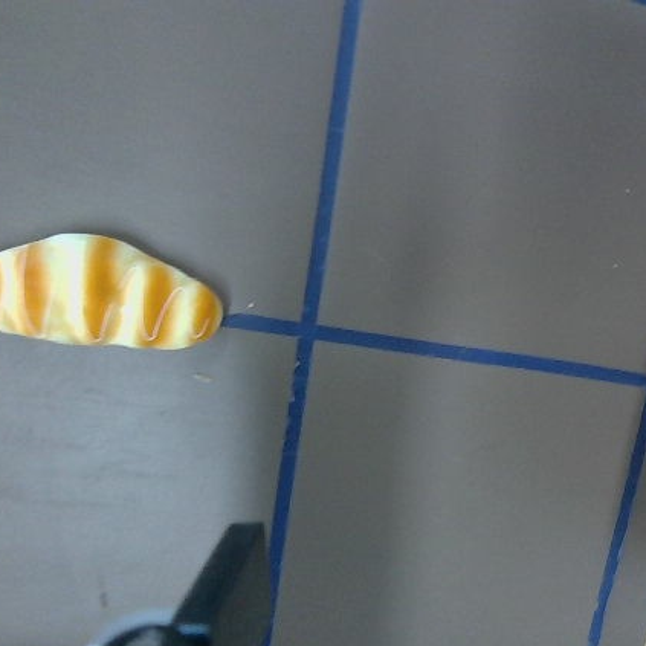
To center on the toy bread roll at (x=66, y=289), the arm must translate left.
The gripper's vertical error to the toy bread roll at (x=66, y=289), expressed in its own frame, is 1.3 inches up.
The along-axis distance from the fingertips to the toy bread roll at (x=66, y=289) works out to 8.5 inches.
